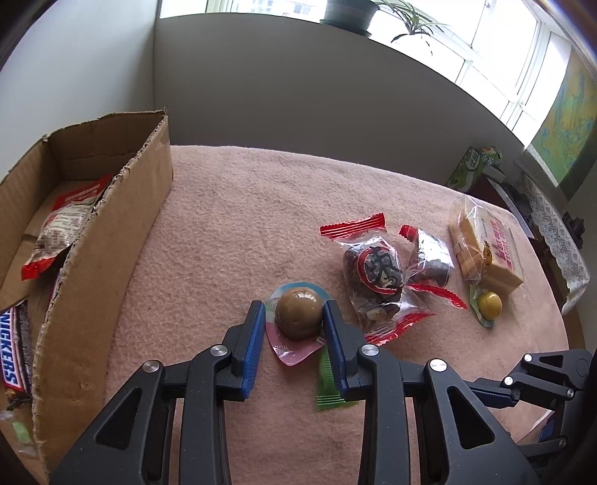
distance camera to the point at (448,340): 13.2 centimeters.
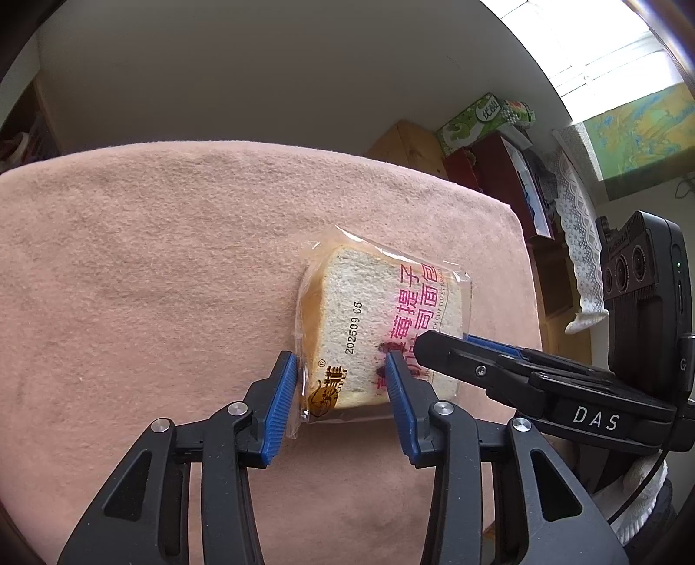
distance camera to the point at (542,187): 69.6 centimeters.
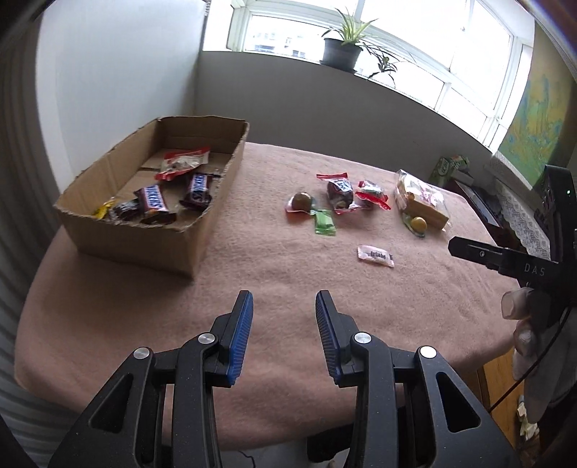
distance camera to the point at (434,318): 19.3 centimeters.
